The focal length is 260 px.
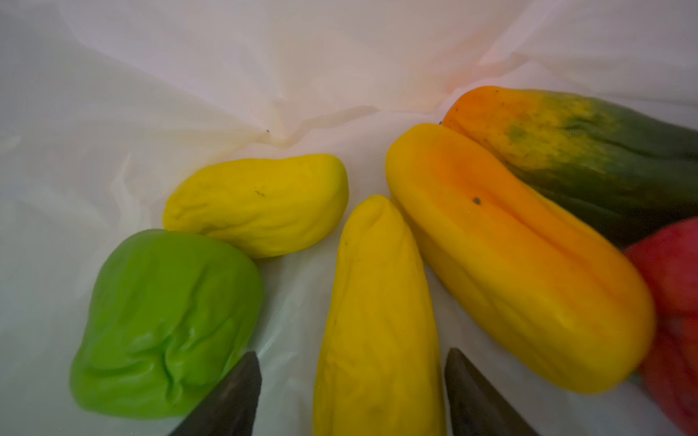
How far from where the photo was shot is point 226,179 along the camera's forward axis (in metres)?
0.14

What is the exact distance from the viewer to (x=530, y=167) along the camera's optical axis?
109mm

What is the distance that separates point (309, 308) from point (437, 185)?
94mm

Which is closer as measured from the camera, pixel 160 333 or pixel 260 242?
pixel 160 333

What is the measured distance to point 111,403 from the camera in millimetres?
96

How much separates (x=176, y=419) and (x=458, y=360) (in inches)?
5.81

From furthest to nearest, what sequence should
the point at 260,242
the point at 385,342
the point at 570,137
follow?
1. the point at 260,242
2. the point at 570,137
3. the point at 385,342

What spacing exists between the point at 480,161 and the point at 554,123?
3.3cm

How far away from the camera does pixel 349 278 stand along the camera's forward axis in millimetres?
95

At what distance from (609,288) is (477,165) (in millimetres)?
56

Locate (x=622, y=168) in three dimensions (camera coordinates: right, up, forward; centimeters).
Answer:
(10.0, 1.7, 9.4)

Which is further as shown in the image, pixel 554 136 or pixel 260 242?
pixel 260 242

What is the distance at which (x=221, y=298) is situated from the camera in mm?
106

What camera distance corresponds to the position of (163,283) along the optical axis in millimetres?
106

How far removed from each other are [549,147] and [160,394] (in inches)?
6.88

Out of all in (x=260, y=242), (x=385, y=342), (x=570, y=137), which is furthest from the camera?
(x=260, y=242)

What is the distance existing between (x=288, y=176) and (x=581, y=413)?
0.503 feet

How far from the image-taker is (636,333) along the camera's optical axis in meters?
0.08

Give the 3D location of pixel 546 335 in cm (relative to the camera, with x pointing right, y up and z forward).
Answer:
(6.2, -3.5, 8.1)

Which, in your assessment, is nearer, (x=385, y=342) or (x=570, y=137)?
(x=385, y=342)

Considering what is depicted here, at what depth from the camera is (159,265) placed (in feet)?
0.36

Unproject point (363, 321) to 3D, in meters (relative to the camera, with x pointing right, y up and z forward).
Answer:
(0.005, -0.032, 0.085)

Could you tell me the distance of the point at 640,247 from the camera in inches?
3.54
